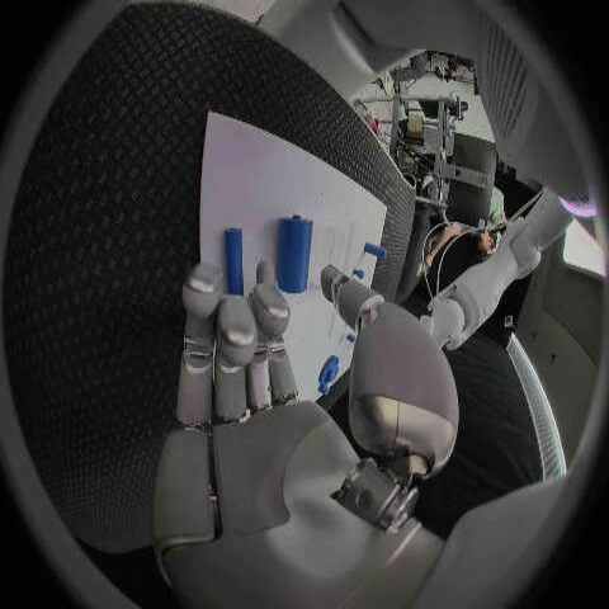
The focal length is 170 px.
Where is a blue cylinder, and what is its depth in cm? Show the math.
Position in the image: (294, 234)
Edge pixels: (278, 253), (310, 255)
Size in pixels = √((310 - 278)² + (255 - 253)²) = 32 px
Physical size ≈ 3.1 cm
Distance from the camera = focal length × physical size / size in pixels = 170 × 3.1 / 32 = 16.5 cm
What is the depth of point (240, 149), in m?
0.11
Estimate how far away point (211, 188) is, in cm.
10.9
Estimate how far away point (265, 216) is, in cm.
15.0
